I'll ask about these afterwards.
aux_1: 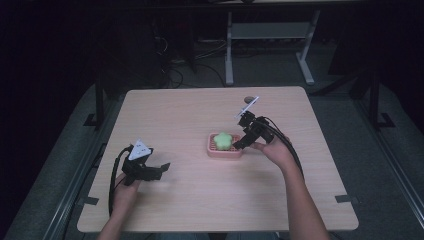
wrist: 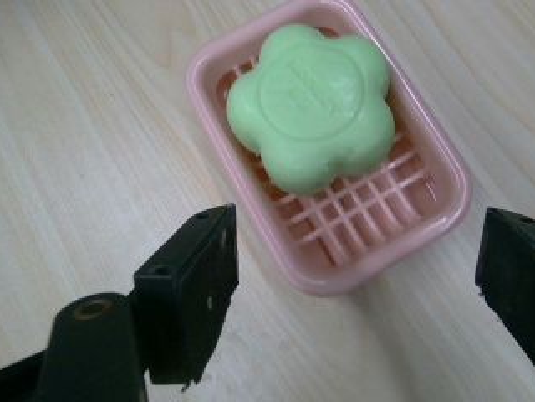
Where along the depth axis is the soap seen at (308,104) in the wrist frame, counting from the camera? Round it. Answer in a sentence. Its depth is about 5 inches.
